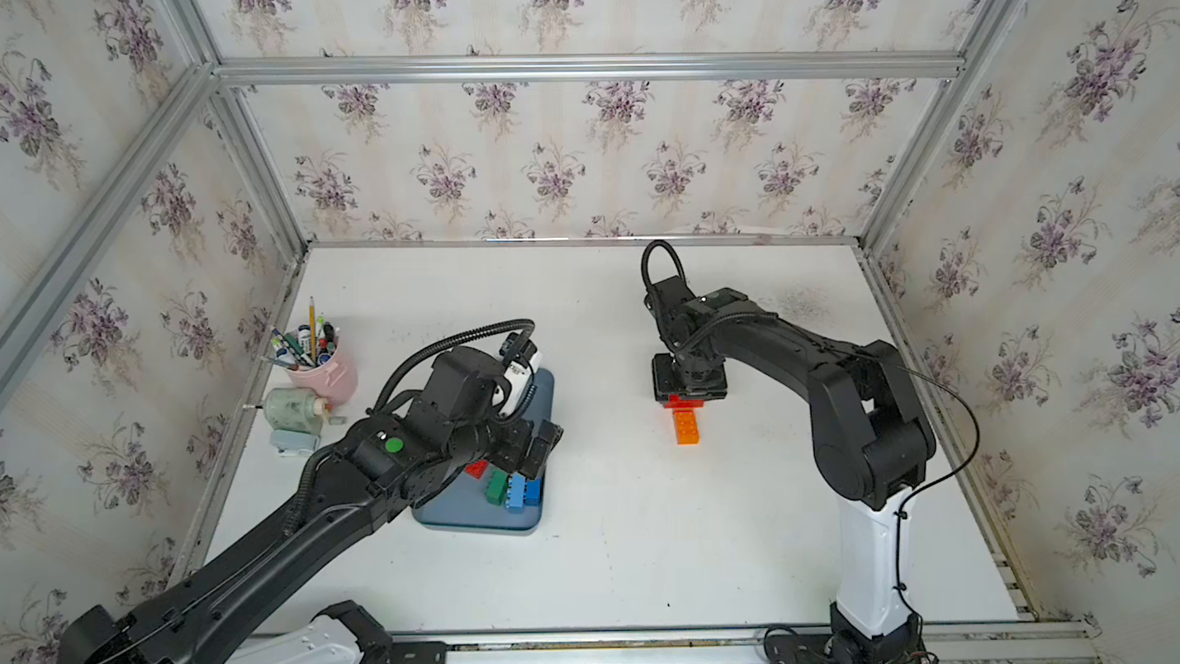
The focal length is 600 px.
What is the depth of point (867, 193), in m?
1.201
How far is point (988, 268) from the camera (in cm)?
97.1
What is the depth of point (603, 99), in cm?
106.1
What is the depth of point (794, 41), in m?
0.981
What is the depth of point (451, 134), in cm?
110.5
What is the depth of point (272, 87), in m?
1.011
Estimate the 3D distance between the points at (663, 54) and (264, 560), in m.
0.906
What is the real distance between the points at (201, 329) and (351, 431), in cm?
59.0
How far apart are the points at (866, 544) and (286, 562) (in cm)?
52.6
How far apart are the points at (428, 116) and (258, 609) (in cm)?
83.8
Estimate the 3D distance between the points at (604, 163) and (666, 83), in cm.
18.9
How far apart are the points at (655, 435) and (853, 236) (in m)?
0.665
